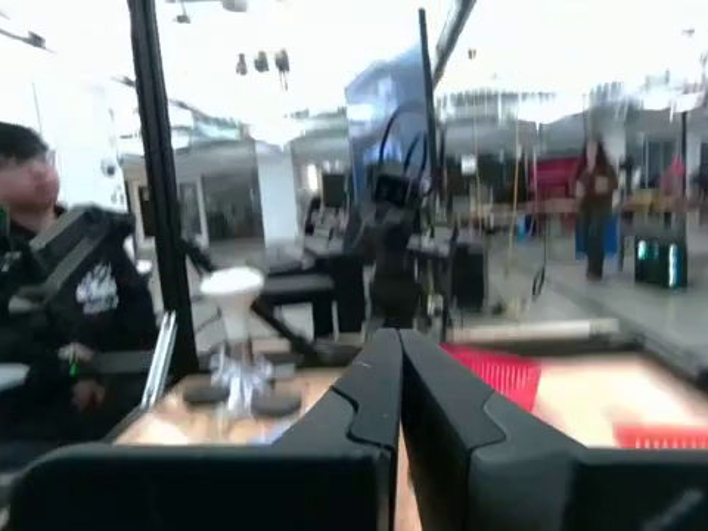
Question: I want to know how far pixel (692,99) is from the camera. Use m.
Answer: 4.23 meters

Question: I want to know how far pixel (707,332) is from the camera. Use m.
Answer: 3.35 meters

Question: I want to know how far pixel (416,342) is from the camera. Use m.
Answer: 0.10 meters

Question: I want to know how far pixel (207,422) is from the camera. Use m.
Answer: 0.46 meters

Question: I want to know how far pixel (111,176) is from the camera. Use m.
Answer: 3.38 meters

